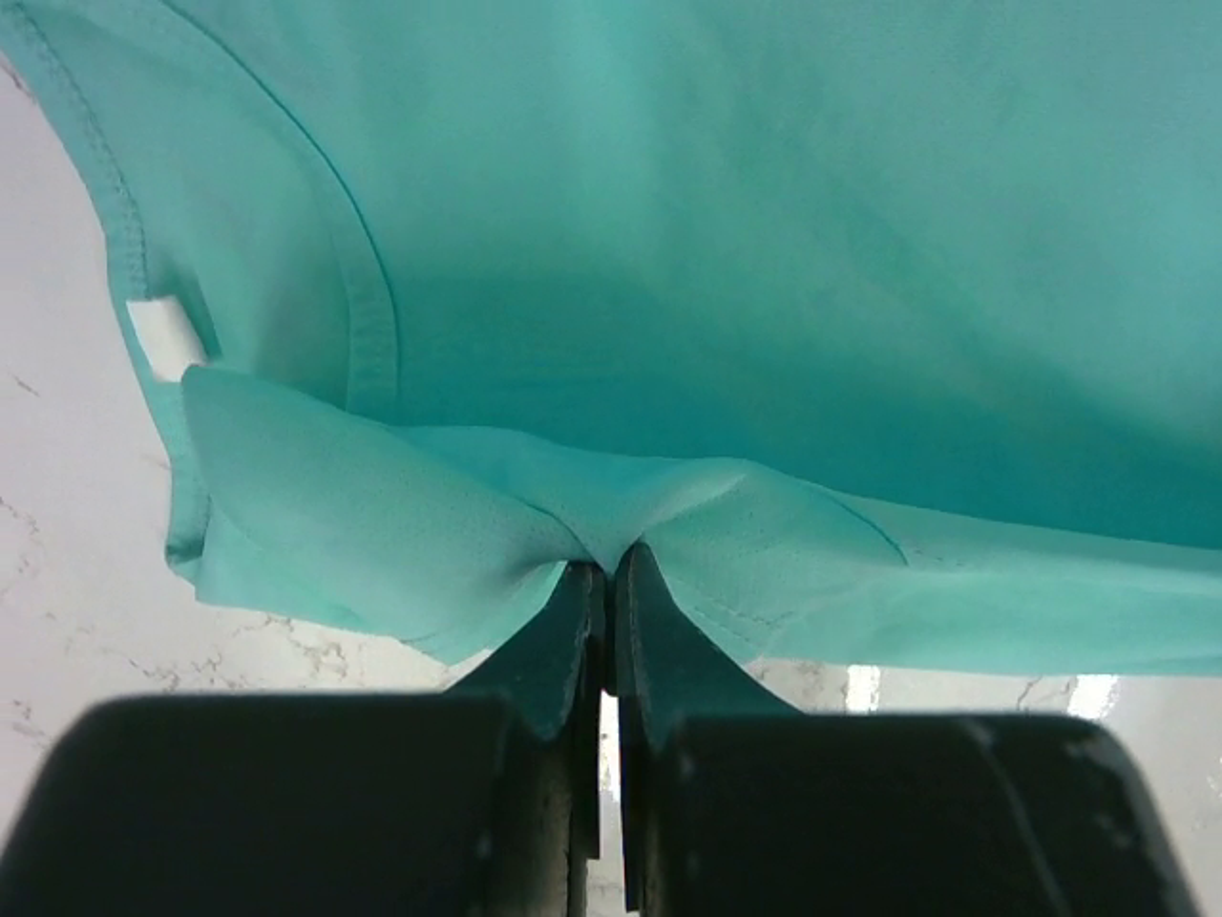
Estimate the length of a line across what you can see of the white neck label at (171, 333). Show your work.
True size ≈ 1.5 cm
Endpoints: (141, 347), (192, 324)
Size in the image = √((192 − 141)² + (347 − 324)²) = 56 px
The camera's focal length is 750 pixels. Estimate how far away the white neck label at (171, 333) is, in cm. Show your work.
Distance from the camera = focal length × true size ÷ size in the image = 750 × 1.5 ÷ 56 = 20.1 cm
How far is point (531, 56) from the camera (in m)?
0.179
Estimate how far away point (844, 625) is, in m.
0.225
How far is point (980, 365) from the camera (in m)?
0.211
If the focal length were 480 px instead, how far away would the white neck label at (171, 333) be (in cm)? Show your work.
Distance from the camera = focal length × true size ÷ size in the image = 480 × 1.5 ÷ 56 = 12.9 cm
